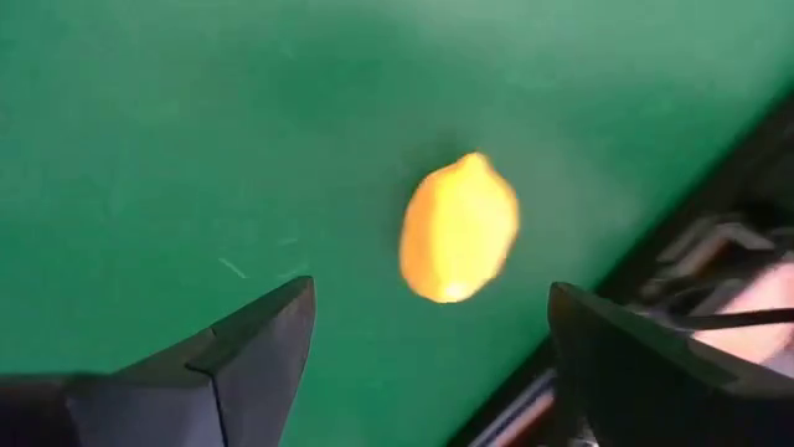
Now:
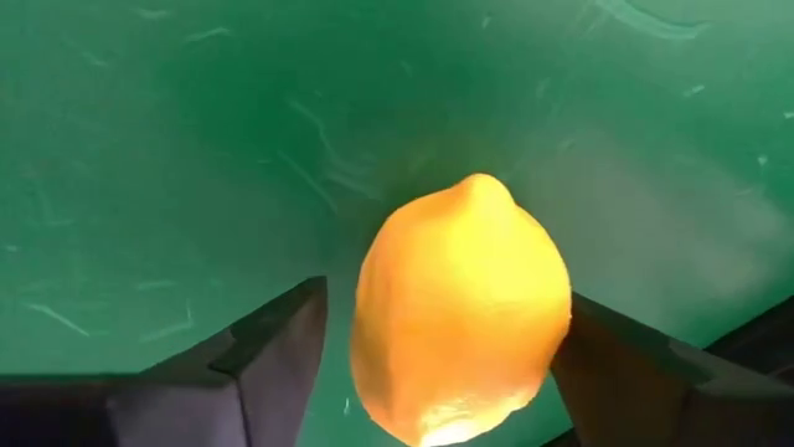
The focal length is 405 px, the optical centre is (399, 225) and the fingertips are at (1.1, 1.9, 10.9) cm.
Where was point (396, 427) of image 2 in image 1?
[427, 291]
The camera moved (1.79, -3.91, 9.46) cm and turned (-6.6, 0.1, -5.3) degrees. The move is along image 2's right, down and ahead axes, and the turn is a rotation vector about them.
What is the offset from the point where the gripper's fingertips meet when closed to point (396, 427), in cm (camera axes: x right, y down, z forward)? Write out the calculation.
In image 1: (427, 291)
Lens distortion: small
Corrected for the turn = (427, 291) rotated by (6.6, -0.1, 5.3) degrees = (422, 246)
Parallax in y = 246 − 427 = -181 px
Pixels from centre = 246 − 225 = 21 px
Depth = (focal length × move down − pixels from centre × move ahead) ÷ parallax = (405 × (-3.91) − 21 × 9.46) ÷ (-181) = (-1583.55 − 198.66) ÷ (-181) = -1782.21 ÷ (-181) = 9.8 cm
Right of the camera = (x − centre x) × depth ÷ focal length = (396 − 399) × 9.8 ÷ 405 = -0.1 cm
Down from the camera = (y − centre y) × depth ÷ focal length = (427 − 225) × 9.8 ÷ 405 = 4.9 cm
From the fingertips = (right, down, depth) − fingertips = (-0.1, 4.9, 9.8) − (1.1, 1.9, 10.9) = (-1.2, 3.0, -1.1) cm
Would closing now pinch that exact spot? no
